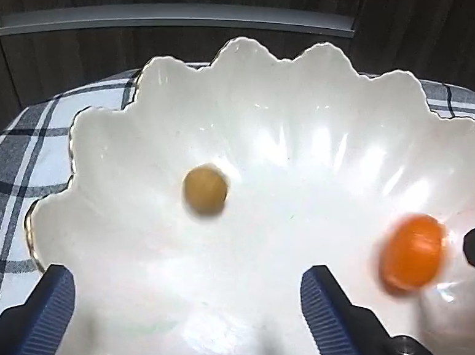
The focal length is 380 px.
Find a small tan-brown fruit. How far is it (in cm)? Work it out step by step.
Position in the image: (206, 189)
Opposite edges: (205, 164), (205, 217)
Size in the image = 217 − 164 = 53 px
Real size ≈ 3.2 cm
Distance from the camera = focal length × real size ÷ size in the image = 380 × 3.2 ÷ 53 = 22.9 cm
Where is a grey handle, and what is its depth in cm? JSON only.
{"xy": [174, 22], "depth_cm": 53.7}
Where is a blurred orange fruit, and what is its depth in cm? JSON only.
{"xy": [413, 252], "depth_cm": 17.9}
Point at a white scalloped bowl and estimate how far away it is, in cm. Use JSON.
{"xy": [315, 99], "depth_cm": 25.0}
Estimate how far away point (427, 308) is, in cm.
18.4
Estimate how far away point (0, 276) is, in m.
0.196
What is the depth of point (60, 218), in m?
0.158
